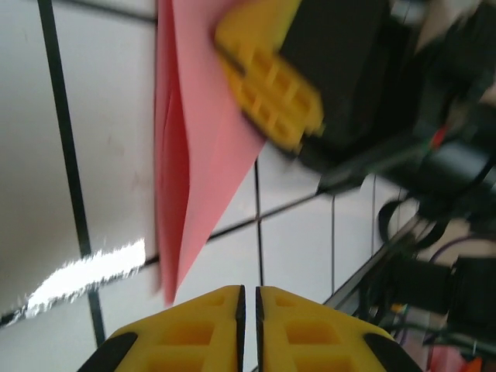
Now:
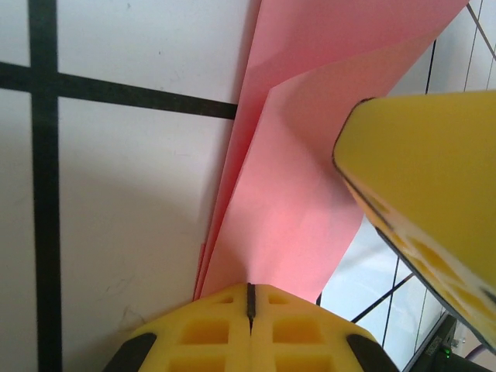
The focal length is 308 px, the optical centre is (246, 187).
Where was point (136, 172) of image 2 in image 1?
[103, 53]
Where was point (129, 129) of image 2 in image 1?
[94, 26]
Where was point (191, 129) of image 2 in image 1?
[133, 30]
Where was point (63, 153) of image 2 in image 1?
[59, 35]
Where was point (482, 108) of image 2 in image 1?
out of view
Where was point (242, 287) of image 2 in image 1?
on the gripper
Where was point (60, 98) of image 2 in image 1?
[52, 3]
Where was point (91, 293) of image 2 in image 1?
[87, 123]
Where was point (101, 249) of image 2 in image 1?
[88, 97]
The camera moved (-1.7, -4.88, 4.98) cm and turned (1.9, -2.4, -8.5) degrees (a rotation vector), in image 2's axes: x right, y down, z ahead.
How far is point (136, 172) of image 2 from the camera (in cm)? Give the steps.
Match in image 1: (103, 53)
Lens distortion: small
Corrected for the turn = (103, 53) rotated by (-1.9, 2.4, 8.5) degrees = (140, 49)
Shift in y = 49 − 172 = -123 px
Pixels from centre = 49 − 187 = -138 px
Depth = (focal length × move down − pixels from centre × move ahead) ÷ shift = (308 × (-4.88) − (-138) × 4.98) ÷ (-123) = (-1503.04 − (-687.24)) ÷ (-123) = -815.8 ÷ (-123) = 6.6 cm
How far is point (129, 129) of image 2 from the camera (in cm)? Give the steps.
Match in image 1: (94, 26)
Lens distortion: small
Corrected for the turn = (94, 26) rotated by (-1.9, 2.4, 8.5) degrees = (136, 23)
Shift in y = 23 − 129 = -106 px
Pixels from centre = 23 − 187 = -164 px
Depth = (focal length × move down − pixels from centre × move ahead) ÷ shift = (308 × (-4.88) − (-164) × 4.98) ÷ (-106) = (-1503.04 − (-816.72)) ÷ (-106) = -686.32 ÷ (-106) = 6.5 cm
